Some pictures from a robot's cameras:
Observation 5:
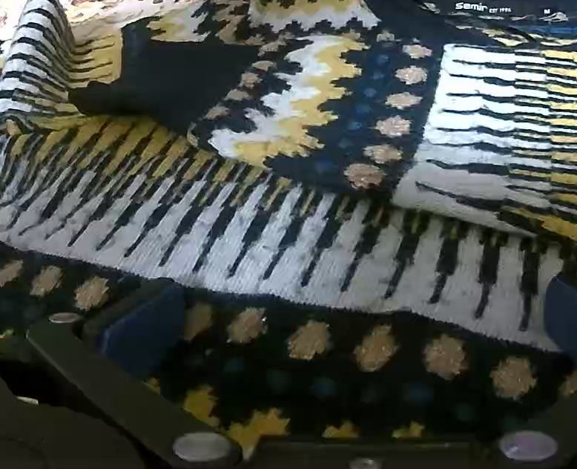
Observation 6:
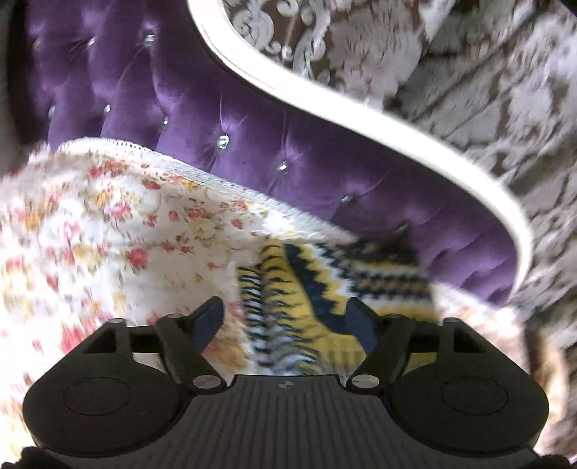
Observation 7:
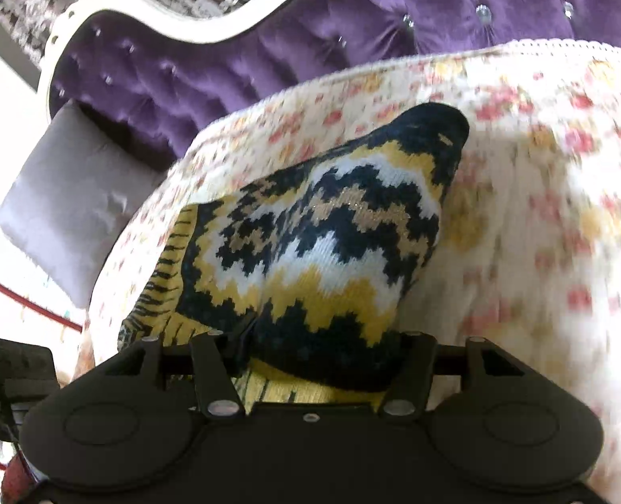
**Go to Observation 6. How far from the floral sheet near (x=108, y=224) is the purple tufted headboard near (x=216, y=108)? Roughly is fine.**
That's roughly 0.20m.

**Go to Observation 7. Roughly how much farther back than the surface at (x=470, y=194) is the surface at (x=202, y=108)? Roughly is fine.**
The gap is 0.38m.

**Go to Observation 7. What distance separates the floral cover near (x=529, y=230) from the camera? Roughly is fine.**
Roughly 0.12m.

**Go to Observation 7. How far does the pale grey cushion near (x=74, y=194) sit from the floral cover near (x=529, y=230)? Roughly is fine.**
About 0.72m apart.

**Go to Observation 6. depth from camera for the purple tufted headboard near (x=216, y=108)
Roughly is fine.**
About 0.32m from the camera.

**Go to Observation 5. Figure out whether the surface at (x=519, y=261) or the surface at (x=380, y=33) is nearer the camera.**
The surface at (x=519, y=261) is closer to the camera.

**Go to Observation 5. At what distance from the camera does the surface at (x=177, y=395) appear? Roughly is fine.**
Around 0.13m.

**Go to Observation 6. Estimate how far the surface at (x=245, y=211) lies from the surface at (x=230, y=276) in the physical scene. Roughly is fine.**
Just about 0.10m.

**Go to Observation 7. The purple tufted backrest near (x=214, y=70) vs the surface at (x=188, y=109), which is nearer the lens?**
the purple tufted backrest near (x=214, y=70)

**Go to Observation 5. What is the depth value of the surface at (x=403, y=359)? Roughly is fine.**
Roughly 0.12m.

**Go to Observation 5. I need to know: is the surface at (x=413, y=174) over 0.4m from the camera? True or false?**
false

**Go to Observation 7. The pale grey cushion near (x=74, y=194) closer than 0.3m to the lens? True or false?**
false

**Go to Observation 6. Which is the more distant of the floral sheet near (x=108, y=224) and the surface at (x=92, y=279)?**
The farther one is the floral sheet near (x=108, y=224).

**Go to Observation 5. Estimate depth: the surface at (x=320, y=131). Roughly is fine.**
0.18m or so.

